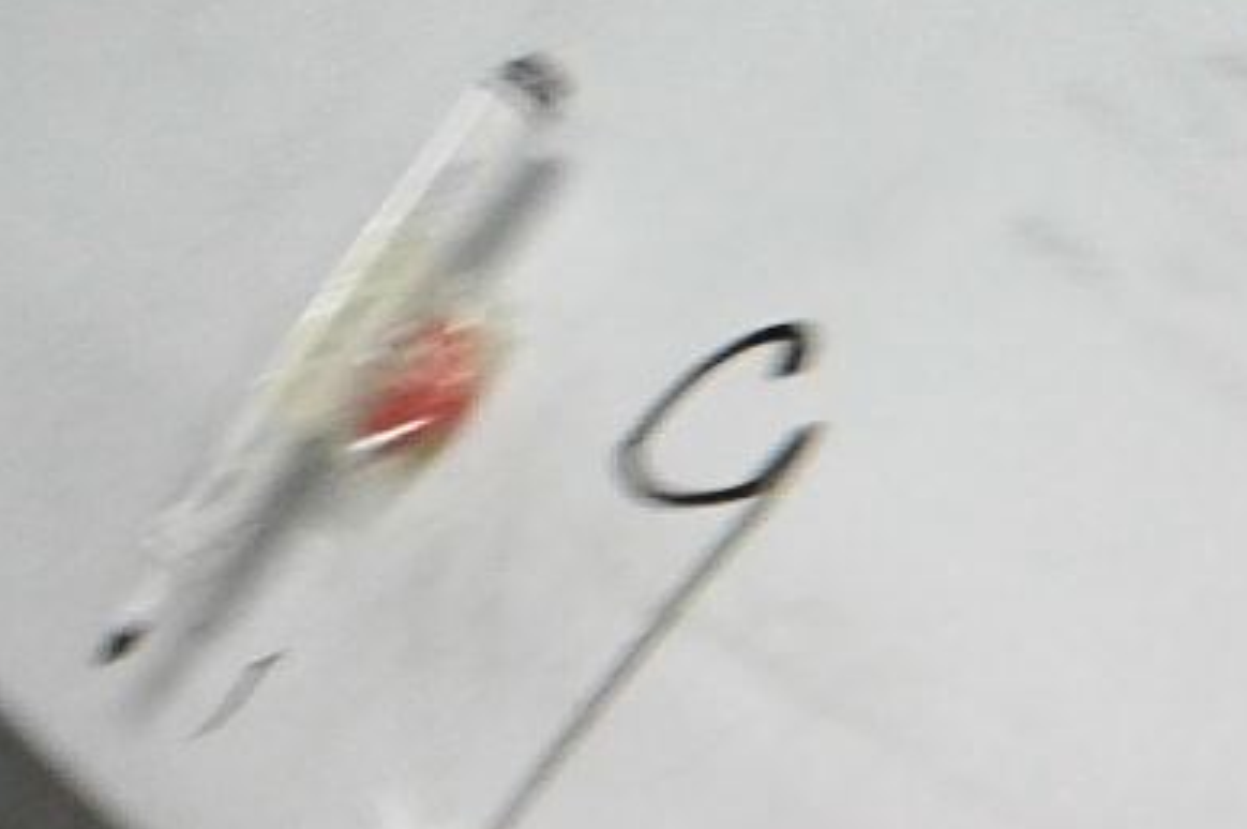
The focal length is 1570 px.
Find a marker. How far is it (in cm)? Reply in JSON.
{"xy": [294, 412], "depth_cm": 33.6}
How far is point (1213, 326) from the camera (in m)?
0.264
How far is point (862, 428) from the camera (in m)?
0.283
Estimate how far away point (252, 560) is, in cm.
32.5
